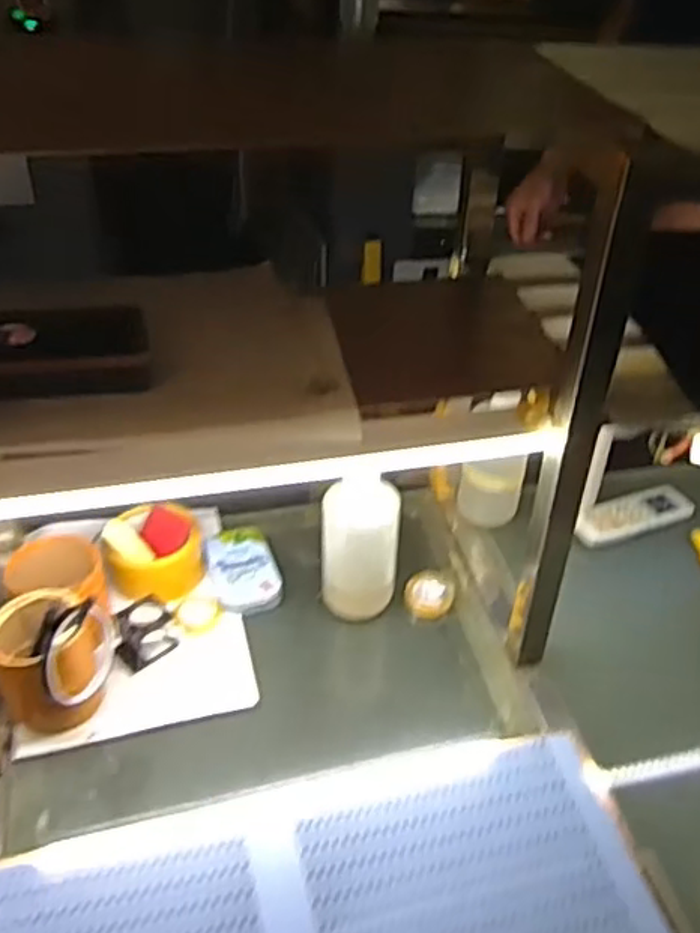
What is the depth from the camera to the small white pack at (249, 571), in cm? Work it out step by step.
Opposite edges: (244, 527), (244, 615)
Real size parallel to the image plane ≈ 9.5 cm
Apparent size = 615 - 527 = 88 px
Focal length ≈ 850 px
Distance = focal length × real size / apparent size = 850 × 9.5 / 88 = 91.8 cm
